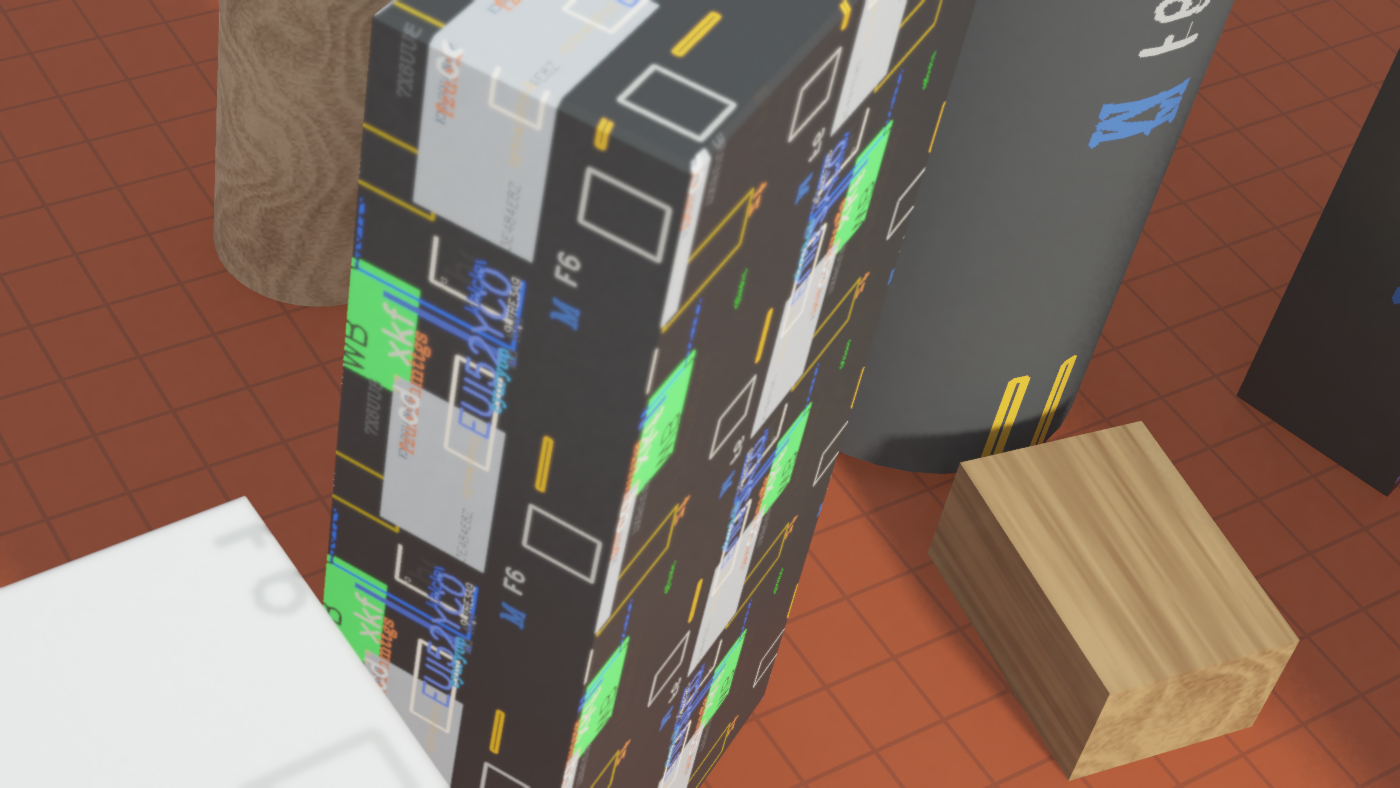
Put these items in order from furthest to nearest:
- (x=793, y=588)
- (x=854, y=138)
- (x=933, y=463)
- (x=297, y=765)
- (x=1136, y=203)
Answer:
(x=933, y=463) → (x=1136, y=203) → (x=793, y=588) → (x=854, y=138) → (x=297, y=765)

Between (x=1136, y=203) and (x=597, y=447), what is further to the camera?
(x=1136, y=203)

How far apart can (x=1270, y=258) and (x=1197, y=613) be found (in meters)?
0.136

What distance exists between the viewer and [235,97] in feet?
1.430

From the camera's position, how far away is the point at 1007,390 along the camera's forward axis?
44.0cm

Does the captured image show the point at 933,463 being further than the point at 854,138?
Yes

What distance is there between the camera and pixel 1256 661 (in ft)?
1.351

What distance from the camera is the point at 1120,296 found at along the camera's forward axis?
507 mm

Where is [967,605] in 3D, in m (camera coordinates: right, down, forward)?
(0.049, 0.039, 0.437)

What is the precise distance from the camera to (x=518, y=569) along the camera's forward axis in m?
0.283

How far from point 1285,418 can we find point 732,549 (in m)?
0.191

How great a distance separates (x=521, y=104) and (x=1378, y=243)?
257 mm

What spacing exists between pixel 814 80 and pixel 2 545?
0.703ft

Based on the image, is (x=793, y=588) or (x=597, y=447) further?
(x=793, y=588)

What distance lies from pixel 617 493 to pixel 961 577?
181mm

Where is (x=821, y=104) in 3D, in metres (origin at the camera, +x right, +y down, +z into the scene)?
(0.013, -0.032, 0.263)

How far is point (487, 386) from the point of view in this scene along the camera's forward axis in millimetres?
266

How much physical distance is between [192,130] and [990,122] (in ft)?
0.607

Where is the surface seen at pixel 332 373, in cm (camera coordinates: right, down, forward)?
(-7.0, -0.4, 45.4)

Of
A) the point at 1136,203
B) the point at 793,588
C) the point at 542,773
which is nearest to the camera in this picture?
the point at 542,773

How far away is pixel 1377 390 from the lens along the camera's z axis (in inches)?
18.34

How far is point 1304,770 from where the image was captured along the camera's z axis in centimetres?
42.6

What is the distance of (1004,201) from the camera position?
404 millimetres
